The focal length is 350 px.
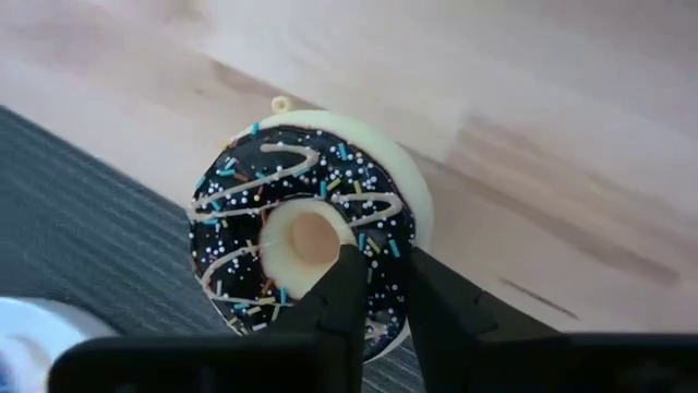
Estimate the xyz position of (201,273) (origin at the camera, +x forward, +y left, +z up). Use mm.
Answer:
(116, 50, -24)

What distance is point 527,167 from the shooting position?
0.439 feet

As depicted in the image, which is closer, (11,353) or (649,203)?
(649,203)

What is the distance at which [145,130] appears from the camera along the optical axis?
0.174m

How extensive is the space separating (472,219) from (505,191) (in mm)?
16

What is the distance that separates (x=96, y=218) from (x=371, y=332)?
164 millimetres

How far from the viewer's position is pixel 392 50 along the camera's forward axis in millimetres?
144

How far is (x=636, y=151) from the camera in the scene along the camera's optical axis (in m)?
0.125

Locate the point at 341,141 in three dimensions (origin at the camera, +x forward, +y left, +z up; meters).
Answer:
(0.108, 0.003, 0.017)

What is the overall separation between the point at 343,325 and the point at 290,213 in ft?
0.193

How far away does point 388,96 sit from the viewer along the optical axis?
145 mm

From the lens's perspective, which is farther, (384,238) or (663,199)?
(663,199)

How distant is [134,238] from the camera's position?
0.584ft

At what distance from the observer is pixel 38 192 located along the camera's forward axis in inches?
7.57

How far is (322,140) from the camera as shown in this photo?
0.354ft

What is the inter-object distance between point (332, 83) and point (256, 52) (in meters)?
0.039

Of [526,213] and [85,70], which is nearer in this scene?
[526,213]

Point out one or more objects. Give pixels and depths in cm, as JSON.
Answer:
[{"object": "dark-iced donut", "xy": [307, 246], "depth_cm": 12.1}]
